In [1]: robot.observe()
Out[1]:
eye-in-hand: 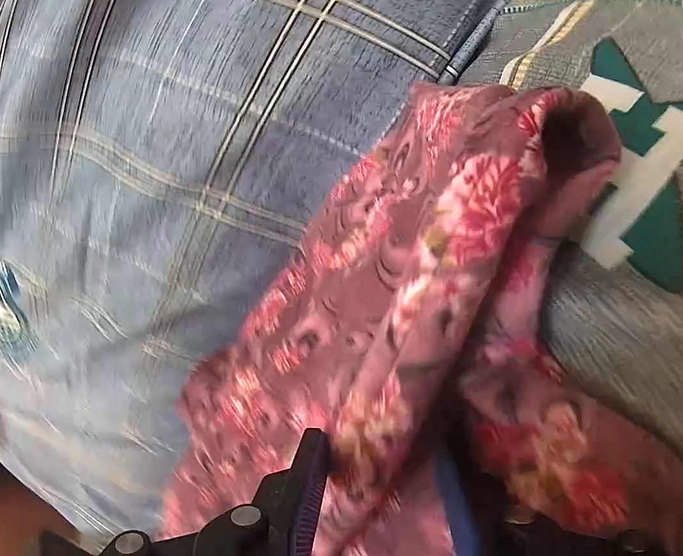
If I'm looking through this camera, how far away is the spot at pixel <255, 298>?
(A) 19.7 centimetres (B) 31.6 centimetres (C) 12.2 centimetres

B

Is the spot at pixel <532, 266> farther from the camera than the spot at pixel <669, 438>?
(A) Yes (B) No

A

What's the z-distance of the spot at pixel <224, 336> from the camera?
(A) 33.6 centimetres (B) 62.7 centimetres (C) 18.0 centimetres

A

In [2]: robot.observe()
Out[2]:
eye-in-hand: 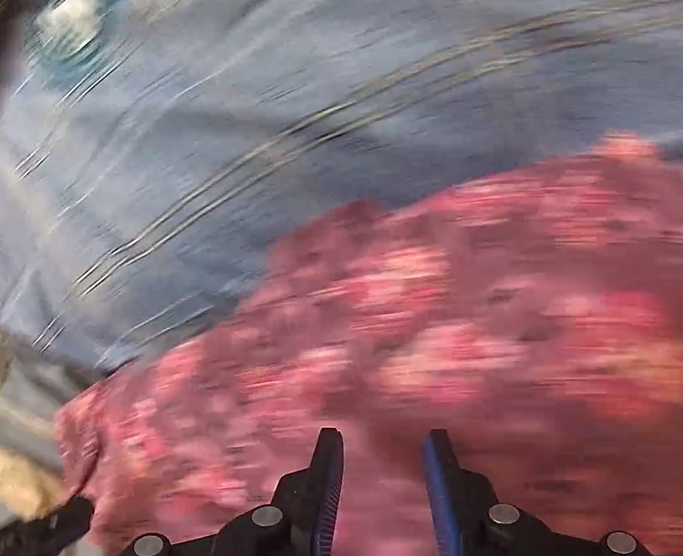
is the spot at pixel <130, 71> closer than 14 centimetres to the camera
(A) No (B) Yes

A

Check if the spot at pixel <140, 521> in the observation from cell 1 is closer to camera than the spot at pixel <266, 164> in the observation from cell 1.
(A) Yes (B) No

B

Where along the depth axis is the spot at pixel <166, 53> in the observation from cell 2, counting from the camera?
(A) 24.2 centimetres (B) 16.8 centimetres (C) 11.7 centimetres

A

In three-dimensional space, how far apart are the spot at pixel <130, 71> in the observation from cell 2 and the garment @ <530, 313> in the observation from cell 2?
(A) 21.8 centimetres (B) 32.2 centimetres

B

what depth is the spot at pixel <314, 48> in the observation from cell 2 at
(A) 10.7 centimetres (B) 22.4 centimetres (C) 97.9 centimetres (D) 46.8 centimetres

B

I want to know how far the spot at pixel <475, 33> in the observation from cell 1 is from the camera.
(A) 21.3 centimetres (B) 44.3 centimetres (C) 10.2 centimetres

A

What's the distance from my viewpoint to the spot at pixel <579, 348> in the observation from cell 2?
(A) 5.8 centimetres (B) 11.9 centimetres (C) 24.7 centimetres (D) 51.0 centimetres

B

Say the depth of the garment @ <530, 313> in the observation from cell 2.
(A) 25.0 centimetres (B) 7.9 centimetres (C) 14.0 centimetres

C

